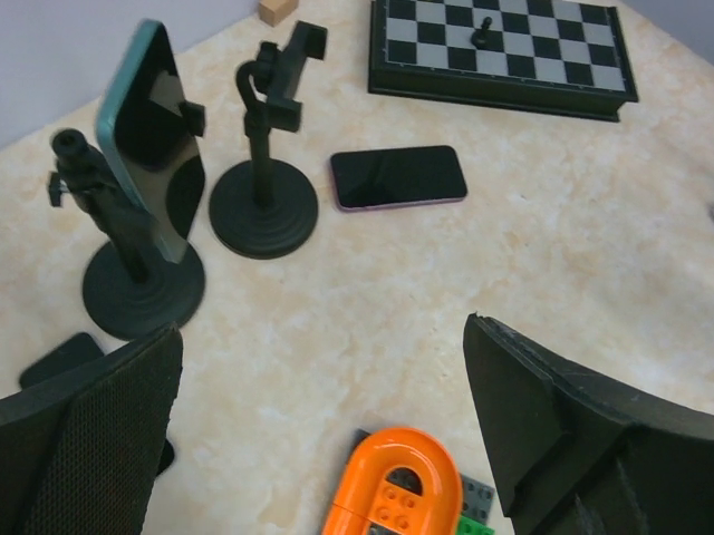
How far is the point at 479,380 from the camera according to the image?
139 mm

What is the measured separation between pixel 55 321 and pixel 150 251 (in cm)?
10.6

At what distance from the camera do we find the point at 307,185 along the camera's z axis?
0.502 m

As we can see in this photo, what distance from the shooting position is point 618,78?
591 mm

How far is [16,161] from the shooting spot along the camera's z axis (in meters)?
0.481

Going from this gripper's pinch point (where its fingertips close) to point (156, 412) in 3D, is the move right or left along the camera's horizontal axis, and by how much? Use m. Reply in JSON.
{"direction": "left", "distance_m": 0.043}

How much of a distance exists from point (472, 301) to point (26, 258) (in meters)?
0.439

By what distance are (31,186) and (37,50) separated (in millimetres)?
132

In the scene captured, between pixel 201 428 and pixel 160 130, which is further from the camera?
pixel 201 428

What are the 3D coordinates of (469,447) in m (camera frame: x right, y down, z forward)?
(0.100, 0.161, 0.436)

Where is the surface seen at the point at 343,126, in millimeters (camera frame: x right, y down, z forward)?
(-17, -162, 555)

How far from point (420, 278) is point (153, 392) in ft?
1.291

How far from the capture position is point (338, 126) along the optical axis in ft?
1.817

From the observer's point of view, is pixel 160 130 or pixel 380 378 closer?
pixel 160 130

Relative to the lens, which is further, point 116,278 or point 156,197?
point 116,278

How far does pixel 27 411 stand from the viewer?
0.073 m

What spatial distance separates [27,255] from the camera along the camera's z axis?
0.444 meters

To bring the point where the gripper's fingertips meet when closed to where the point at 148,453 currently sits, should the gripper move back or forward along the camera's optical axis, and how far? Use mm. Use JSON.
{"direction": "back", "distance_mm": 34}

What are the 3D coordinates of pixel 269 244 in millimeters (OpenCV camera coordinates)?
(-86, -22, 470)

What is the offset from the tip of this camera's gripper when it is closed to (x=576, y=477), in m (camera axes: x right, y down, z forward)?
(0.048, 0.019, -0.060)

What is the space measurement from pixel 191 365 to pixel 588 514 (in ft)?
1.295

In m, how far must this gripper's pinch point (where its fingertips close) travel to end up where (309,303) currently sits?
0.321

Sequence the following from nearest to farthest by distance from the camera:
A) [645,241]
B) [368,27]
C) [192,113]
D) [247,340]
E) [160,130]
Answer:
1. [160,130]
2. [192,113]
3. [247,340]
4. [645,241]
5. [368,27]

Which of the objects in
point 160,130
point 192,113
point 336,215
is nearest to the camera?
point 160,130

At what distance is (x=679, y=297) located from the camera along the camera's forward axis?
528 millimetres

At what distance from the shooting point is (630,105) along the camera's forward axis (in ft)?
2.063

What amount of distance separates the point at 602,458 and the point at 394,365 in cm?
37.9
